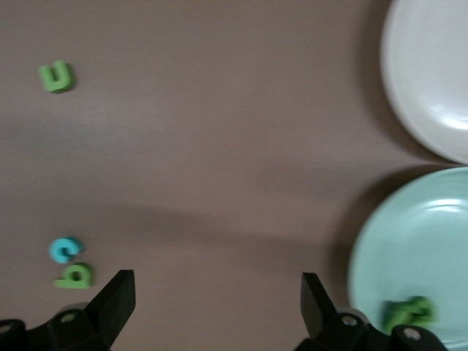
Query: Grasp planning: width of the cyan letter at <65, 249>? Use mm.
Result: 29
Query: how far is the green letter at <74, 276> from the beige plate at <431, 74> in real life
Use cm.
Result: 38.9
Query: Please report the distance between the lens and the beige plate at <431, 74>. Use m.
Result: 0.253
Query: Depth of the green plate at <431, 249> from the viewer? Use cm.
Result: 26.8
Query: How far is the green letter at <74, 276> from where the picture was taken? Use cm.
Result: 28.0
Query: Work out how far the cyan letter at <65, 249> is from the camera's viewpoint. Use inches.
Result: 11.0
